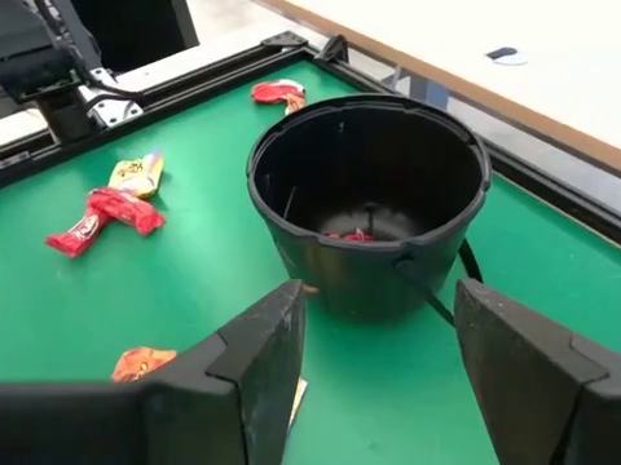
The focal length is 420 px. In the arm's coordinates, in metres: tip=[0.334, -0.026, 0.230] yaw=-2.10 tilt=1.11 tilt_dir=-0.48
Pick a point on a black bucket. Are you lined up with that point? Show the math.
Black bucket: at (369, 163)
Where the gripper would land if lowered straight down: below the image
Offset right in the image ≈ 0.001 m
Offset up in the image ≈ 0.262 m
Image right, in the arm's axes = (cos(yaw), sin(yaw)) = (cos(-2.10), sin(-2.10)) = (-0.505, -0.863)
Image up, in the arm's axes = (-sin(yaw), cos(yaw)) = (0.863, -0.505)
Move = offset right × image right + offset up × image up = 0.001 × (-0.505, -0.863) + 0.262 × (0.863, -0.505) = (0.226, -0.133) m
Goal = tip + move = (0.334, -0.026) + (0.226, -0.133) = (0.560, -0.159) m
Distance to move = √(0.226² + (-0.133)²) = 0.262 m
Lined up (within 0.02 m)? 0.262 ≥ 0.02, so no
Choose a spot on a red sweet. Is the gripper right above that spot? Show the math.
Red sweet: at (115, 202)
Where the gripper would land if lowered straight down: below the image
Offset right in the image ≈ -0.280 m
Offset up in the image ≈ 0.274 m
Image right, in the arm's axes = (cos(yaw), sin(yaw)) = (cos(-2.10), sin(-2.10)) = (-0.505, -0.863)
Image up, in the arm's axes = (-sin(yaw), cos(yaw)) = (0.863, -0.505)
Move = offset right × image right + offset up × image up = -0.280 × (-0.505, -0.863) + 0.274 × (0.863, -0.505) = (0.378, 0.103) m
Goal = tip + move = (0.334, -0.026) + (0.378, 0.103) = (0.712, 0.077) m
Distance to move = √(0.378² + 0.103²) = 0.392 m
Lined up (within 0.02 m)? 0.392 ≥ 0.02, so no
